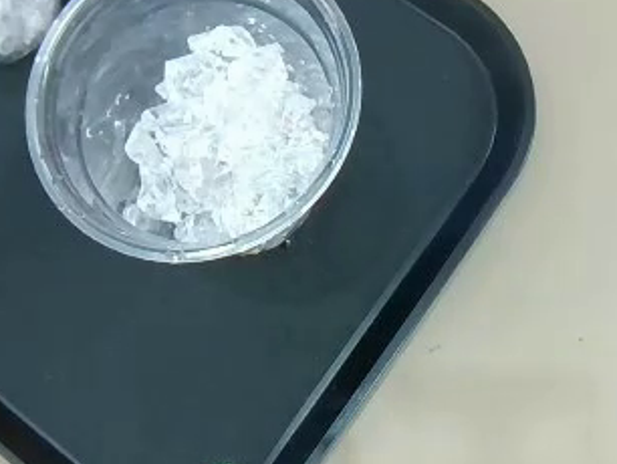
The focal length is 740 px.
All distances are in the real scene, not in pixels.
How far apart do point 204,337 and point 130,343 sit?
32 mm

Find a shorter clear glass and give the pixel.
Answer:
(194, 97)

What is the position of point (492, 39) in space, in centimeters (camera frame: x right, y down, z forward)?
(7.5, -8.0, 29.1)

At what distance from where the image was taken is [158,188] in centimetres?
26.6

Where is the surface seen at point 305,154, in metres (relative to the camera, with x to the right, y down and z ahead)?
(-0.001, -0.027, 0.256)

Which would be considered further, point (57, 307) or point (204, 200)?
point (57, 307)

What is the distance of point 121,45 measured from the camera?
25.2 cm

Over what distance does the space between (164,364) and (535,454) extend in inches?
5.92

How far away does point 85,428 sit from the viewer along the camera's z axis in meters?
0.29

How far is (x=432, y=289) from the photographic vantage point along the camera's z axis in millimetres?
281

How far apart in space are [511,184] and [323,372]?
10.4 centimetres

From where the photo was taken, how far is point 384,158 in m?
0.29

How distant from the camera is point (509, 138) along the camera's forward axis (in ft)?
0.94

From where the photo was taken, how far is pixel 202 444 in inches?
11.01

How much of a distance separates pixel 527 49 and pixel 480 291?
0.10m

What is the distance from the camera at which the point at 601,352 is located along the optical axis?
26.9 cm
